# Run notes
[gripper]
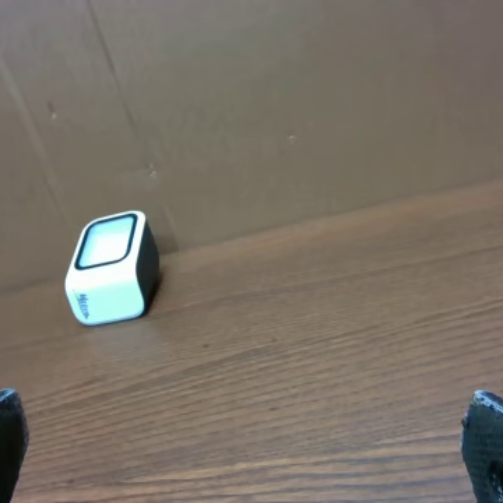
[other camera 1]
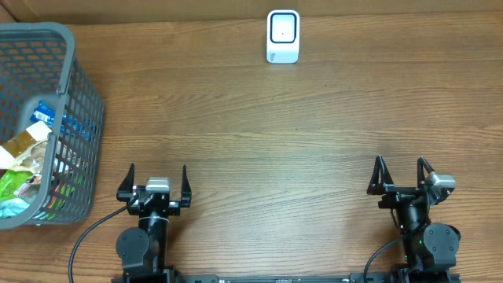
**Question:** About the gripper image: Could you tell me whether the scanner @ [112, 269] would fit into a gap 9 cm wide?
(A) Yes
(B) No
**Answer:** (B)

